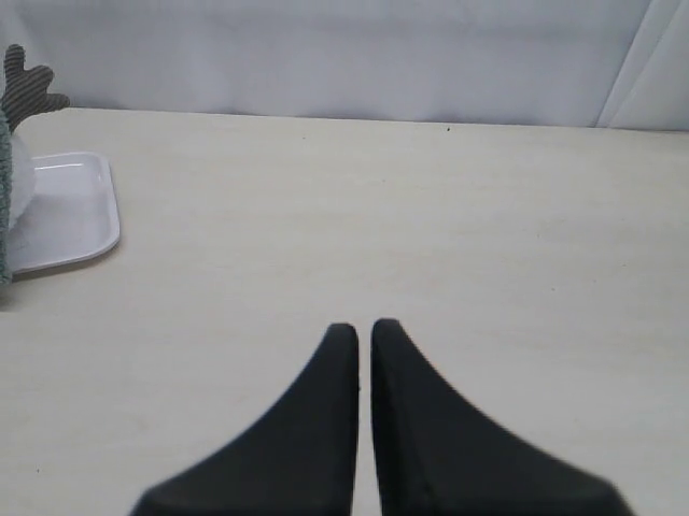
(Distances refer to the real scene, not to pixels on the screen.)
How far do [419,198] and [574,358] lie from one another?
0.227m

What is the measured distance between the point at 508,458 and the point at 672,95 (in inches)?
30.38

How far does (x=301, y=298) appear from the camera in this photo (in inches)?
16.14

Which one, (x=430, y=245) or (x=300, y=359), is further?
(x=430, y=245)

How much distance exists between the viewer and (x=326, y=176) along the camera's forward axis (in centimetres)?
57.2

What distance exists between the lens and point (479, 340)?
385mm

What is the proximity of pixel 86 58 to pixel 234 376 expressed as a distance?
504 millimetres

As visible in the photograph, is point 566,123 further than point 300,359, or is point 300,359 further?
point 566,123

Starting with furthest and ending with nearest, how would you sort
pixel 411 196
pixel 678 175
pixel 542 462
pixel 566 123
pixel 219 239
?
pixel 566 123 > pixel 678 175 > pixel 411 196 > pixel 219 239 > pixel 542 462

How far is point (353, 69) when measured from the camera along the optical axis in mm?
674

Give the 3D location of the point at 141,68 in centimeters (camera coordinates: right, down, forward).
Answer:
(-25.2, -21.1, 66.6)

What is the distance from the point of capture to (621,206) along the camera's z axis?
0.557m

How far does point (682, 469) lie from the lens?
0.309 metres

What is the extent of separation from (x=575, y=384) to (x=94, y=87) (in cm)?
63.9

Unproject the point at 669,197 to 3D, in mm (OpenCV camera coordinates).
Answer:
(352, -43, 580)

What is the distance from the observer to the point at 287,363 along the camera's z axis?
35.6cm

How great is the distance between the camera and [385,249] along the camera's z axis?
0.469 meters

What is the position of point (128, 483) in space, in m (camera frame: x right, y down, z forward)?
(-0.114, 0.130, 0.283)

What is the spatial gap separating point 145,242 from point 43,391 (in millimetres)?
158

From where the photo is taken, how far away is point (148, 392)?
33.1 cm

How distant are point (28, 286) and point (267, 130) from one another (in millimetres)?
340

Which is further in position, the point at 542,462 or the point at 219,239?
the point at 219,239

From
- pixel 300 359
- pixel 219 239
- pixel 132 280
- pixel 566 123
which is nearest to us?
pixel 300 359
